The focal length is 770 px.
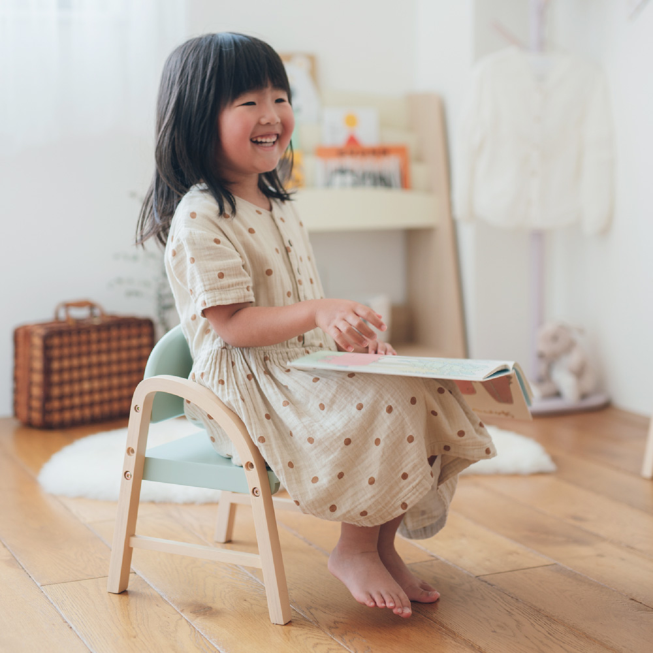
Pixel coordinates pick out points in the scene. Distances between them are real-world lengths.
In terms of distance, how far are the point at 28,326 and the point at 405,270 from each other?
4.55ft

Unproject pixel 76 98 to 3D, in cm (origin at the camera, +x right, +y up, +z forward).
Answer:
(-78, 71, 241)

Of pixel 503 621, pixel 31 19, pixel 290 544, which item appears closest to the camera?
pixel 503 621

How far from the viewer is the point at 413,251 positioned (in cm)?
293

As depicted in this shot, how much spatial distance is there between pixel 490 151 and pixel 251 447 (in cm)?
178

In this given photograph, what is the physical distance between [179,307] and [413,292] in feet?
6.16

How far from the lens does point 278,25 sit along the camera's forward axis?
267 cm

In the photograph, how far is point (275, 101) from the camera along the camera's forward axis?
1146 millimetres

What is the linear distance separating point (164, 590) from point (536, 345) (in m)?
1.70

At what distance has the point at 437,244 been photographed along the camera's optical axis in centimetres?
276

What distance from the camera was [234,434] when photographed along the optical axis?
3.36ft

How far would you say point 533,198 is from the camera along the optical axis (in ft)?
8.14

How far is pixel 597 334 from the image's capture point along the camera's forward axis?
2641 millimetres

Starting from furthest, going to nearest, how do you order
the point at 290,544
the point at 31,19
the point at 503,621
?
the point at 31,19 → the point at 290,544 → the point at 503,621

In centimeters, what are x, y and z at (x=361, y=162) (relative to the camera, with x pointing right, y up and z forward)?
(12, 57, 266)

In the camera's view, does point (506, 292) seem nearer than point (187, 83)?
No

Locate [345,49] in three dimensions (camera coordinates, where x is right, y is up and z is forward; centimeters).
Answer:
(7, 100, 278)

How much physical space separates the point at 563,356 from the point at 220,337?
66.7 inches

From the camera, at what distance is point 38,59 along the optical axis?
2.35 meters

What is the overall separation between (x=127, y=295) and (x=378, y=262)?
943mm

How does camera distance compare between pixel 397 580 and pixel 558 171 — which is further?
pixel 558 171

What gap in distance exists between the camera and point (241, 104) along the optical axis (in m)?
1.10
